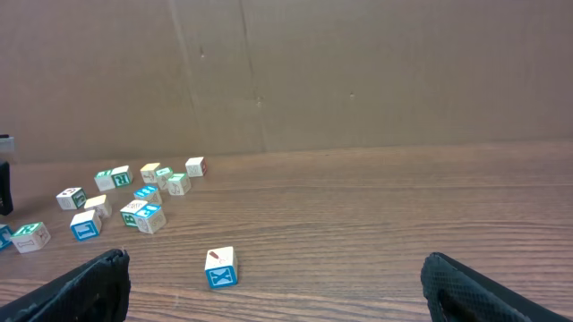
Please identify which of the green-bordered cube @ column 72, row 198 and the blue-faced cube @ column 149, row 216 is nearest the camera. Of the green-bordered cube @ column 72, row 198 and the blue-faced cube @ column 149, row 216, nearest the camera position is the blue-faced cube.
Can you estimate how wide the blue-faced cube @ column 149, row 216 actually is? The width of the blue-faced cube @ column 149, row 216 is 4.2 cm.
